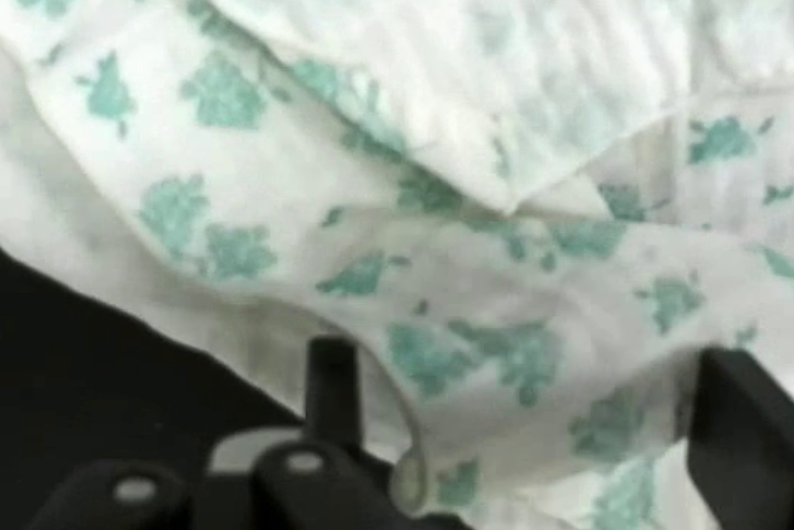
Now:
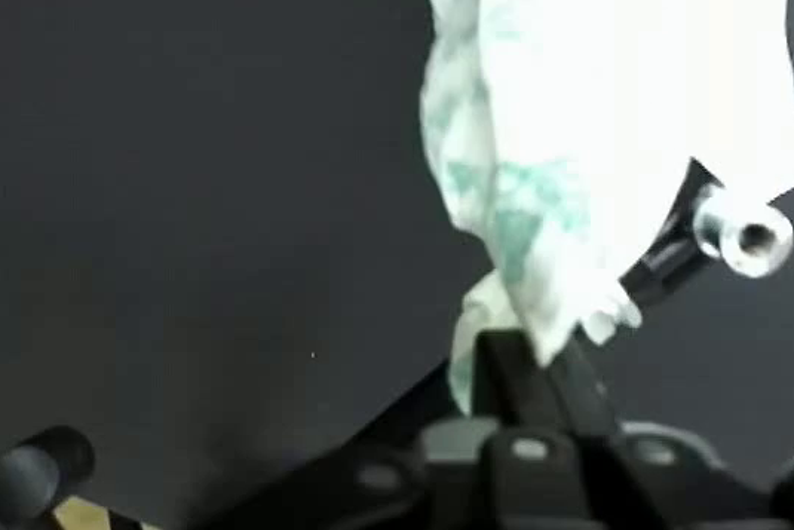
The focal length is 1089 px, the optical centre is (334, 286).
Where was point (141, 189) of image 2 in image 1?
out of view
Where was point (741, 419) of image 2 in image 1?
out of view
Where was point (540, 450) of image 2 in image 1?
on the gripper
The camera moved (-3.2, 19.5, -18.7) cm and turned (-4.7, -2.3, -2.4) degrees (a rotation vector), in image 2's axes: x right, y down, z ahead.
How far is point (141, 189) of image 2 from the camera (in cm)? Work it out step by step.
In image 1: out of view, so can't triangulate
Estimated depth ≈ 49.7 cm
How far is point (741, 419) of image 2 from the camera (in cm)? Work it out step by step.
In image 1: out of view, so can't triangulate
Estimated depth ≈ 48.6 cm
